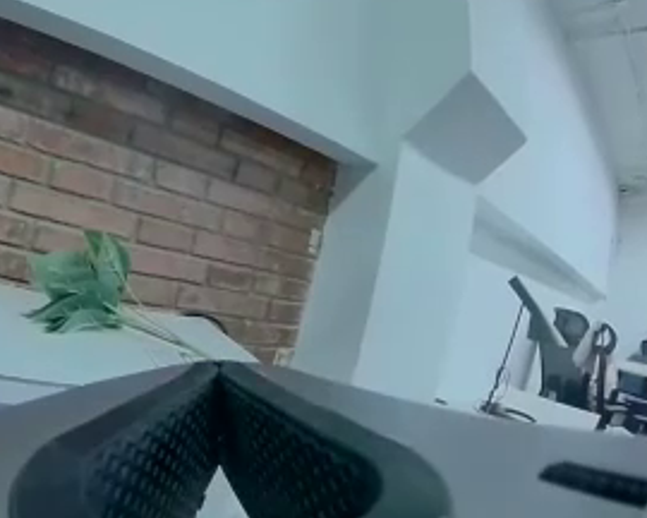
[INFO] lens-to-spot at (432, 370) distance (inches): 40.3
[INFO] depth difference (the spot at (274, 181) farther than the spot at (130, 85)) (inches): 10.3
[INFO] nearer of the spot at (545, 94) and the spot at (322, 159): spot at (322, 159)
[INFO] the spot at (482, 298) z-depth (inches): 66.7
